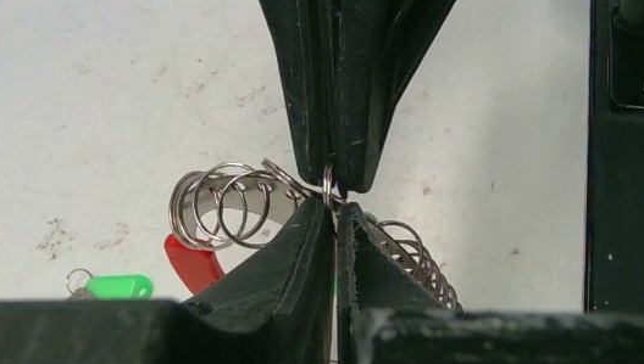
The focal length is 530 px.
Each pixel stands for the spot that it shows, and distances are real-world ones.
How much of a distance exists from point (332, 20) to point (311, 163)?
0.126 feet

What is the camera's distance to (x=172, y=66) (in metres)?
0.499

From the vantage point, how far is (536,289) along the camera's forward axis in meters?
0.288

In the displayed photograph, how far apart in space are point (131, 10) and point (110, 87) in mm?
137

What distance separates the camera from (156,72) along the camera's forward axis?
0.499 meters

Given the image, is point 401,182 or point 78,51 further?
point 78,51

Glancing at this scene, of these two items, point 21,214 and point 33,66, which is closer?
point 21,214

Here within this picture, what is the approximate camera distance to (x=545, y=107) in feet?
1.212

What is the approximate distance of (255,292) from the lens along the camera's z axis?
8.3 centimetres

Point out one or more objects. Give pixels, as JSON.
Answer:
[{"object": "floppy keyring", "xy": [226, 203]}, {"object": "green tag", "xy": [122, 286]}]

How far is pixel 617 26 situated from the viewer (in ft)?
1.266

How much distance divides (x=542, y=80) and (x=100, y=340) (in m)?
0.406

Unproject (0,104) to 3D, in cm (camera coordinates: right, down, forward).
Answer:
(-30.8, -7.6, 51.8)

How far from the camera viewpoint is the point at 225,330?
1.64 inches

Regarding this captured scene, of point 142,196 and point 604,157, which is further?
point 142,196

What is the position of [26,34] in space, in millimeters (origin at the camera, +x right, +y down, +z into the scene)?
(-331, -166, 599)

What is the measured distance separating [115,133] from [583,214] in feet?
1.198

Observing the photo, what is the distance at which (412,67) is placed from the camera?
15.4 centimetres
